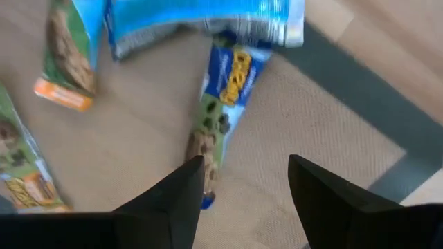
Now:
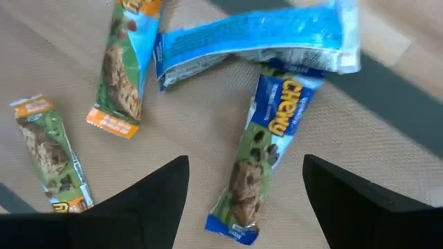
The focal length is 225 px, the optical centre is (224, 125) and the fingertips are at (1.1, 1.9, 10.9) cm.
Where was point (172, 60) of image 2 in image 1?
[123, 29]
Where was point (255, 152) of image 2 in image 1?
[208, 122]
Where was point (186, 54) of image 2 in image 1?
[137, 23]
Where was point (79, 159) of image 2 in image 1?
[31, 133]
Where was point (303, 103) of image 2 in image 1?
[253, 74]
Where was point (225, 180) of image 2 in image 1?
[181, 148]
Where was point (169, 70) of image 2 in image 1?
[121, 39]
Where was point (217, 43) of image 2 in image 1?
[164, 14]
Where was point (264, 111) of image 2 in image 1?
[216, 82]
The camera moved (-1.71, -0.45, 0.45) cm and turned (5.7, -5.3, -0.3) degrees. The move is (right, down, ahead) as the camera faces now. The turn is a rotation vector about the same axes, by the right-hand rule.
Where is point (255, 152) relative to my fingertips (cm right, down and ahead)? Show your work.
In image 1: (208, 122)
Lens distortion: small
Corrected for the turn = (208, 122) rotated by (-5.7, 5.3, 0.3) degrees = (229, 144)
Disparity in x = 229 − 255 = -26 px
Pixels from centre = 229 − 224 = 5 px
Depth = (focal length × move right − pixels from centre × move ahead) ÷ disparity = (225 × (-1.71) − 5 × 0.45) ÷ (-26) = (-384.75 − 2.25) ÷ (-26) = -387 ÷ (-26) = 14.9 cm
Right of the camera = (x − centre x) × depth ÷ focal length = (255 − 224) × 14.9 ÷ 225 = 2.1 cm
Down from the camera = (y − centre y) × depth ÷ focal length = (152 − 125) × 14.9 ÷ 225 = 1.8 cm
From the fingertips = (right, down, depth) − fingertips = (2.1, 1.8, 14.9) − (1.1, 1.9, 10.9) = (1.0, -0.1, 4.0) cm
Would closing now pinch that exact spot? no
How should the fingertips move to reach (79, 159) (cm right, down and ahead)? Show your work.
In image 1: (31, 133)
Lens distortion: small
Corrected for the turn = (31, 133) rotated by (-5.7, 5.3, 0.3) degrees = (63, 153)
Disparity in x = 63 − 79 = -16 px
Pixels from centre = 63 − 224 = -161 px
Depth = (focal length × move right − pixels from centre × move ahead) ÷ disparity = (225 × (-1.71) − (-161) × 0.45) ÷ (-16) = (-384.75 − (-72.45)) ÷ (-16) = -312.3 ÷ (-16) = 19.5 cm
Right of the camera = (x − centre x) × depth ÷ focal length = (79 − 224) × 19.5 ÷ 225 = -12.6 cm
Down from the camera = (y − centre y) × depth ÷ focal length = (159 − 125) × 19.5 ÷ 225 = 2.9 cm
From the fingertips = (right, down, depth) − fingertips = (-12.6, 2.9, 19.5) − (1.1, 1.9, 10.9) = (-13.7, 1.0, 8.6) cm
Would closing now pinch that exact spot? no
